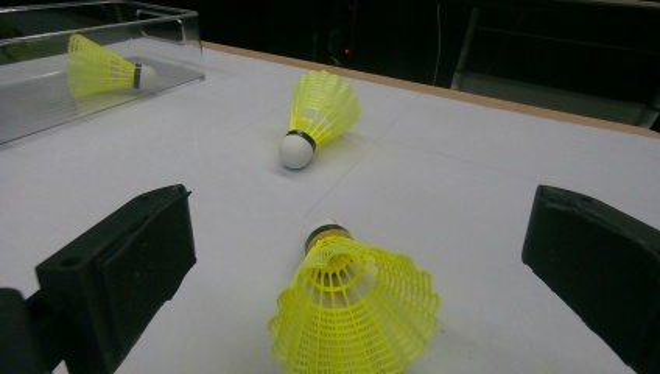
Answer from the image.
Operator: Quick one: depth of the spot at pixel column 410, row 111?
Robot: 381 mm.
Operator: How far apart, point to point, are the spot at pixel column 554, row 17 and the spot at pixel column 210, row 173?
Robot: 1577 mm.
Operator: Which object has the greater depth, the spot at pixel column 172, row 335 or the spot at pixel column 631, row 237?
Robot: The spot at pixel column 172, row 335.
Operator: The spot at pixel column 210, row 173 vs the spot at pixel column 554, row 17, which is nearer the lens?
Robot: The spot at pixel column 210, row 173.
